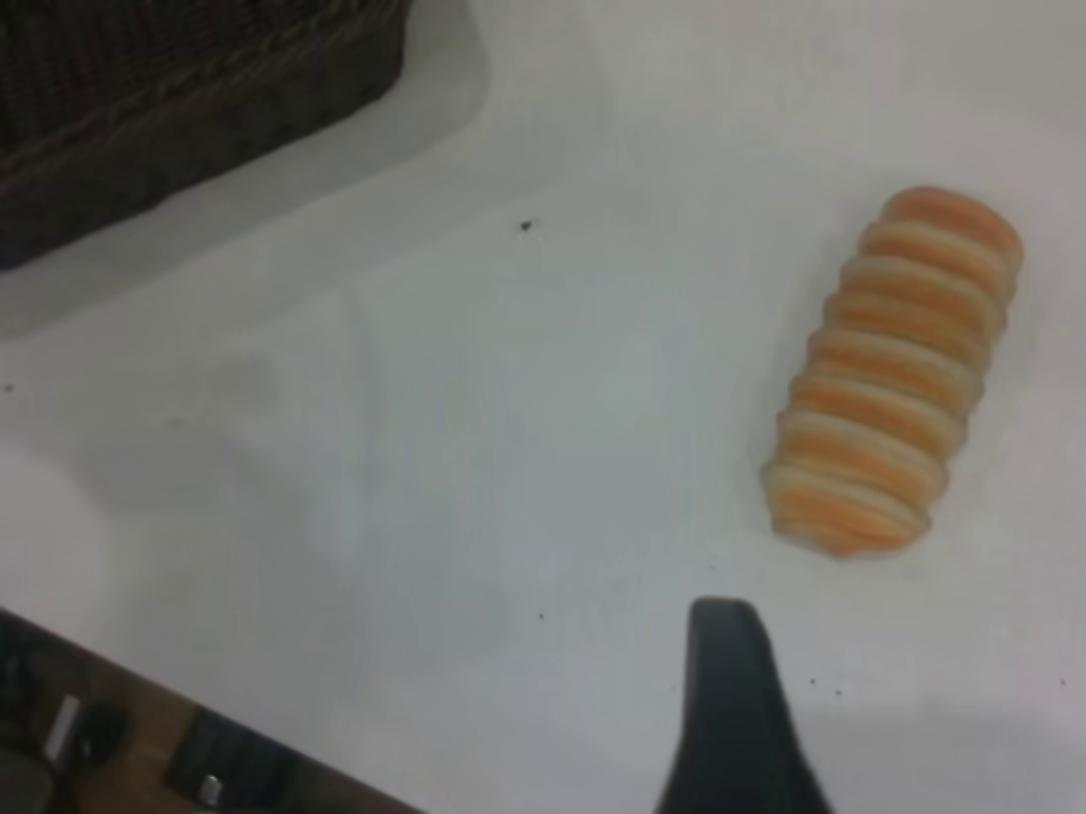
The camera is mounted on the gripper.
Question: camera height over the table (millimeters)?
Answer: ~416 mm.

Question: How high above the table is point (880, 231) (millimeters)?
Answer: ~35 mm.

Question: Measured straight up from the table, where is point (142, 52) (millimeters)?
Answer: ~30 mm.

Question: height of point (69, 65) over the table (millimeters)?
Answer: ~37 mm.

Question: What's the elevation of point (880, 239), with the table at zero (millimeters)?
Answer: ~35 mm.

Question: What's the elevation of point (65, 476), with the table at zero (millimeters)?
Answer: ~0 mm.

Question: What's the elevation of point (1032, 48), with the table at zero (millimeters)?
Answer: ~0 mm.

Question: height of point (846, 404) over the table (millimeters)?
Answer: ~40 mm.

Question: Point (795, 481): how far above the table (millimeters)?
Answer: ~34 mm.

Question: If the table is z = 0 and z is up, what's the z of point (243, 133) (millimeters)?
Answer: ~31 mm.

